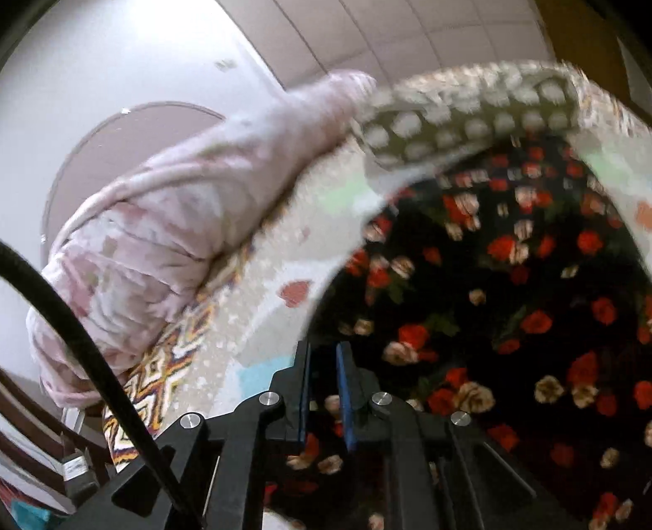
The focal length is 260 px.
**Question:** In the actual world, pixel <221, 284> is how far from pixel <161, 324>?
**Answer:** 164 mm

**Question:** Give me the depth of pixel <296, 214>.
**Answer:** 446 mm

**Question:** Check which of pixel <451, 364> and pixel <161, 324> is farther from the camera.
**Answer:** pixel <161, 324>

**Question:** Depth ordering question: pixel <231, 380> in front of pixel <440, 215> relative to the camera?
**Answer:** no

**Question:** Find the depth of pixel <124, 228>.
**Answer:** 332 mm

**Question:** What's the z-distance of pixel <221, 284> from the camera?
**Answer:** 430 mm

